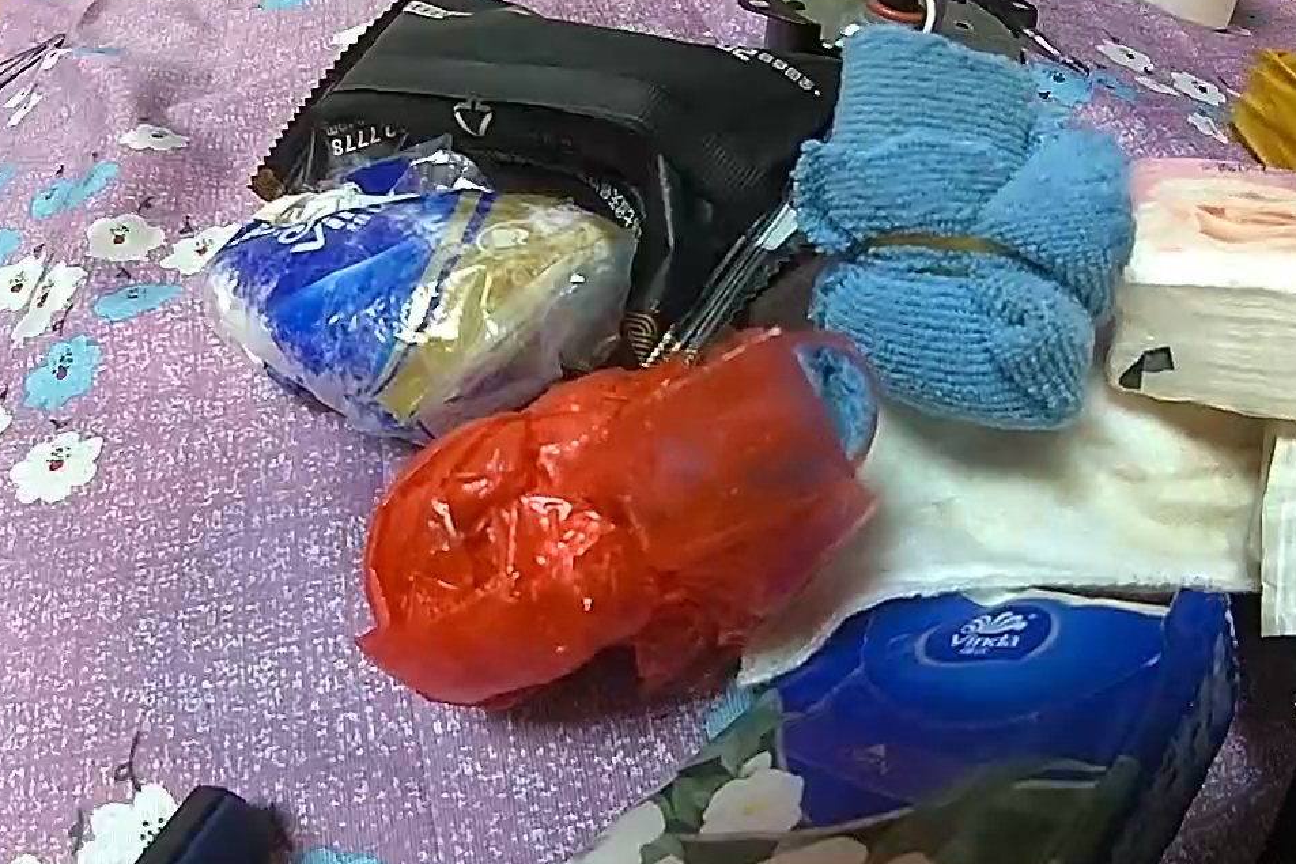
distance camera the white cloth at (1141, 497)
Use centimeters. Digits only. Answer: 11.8
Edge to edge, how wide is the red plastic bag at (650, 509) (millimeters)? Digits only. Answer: 41
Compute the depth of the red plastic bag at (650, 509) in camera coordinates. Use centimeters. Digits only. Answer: 9.1
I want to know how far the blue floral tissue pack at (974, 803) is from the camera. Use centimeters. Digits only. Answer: 6.9
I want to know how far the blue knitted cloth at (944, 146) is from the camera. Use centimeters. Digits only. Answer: 9.7
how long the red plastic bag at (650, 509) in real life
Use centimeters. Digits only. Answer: 6.1
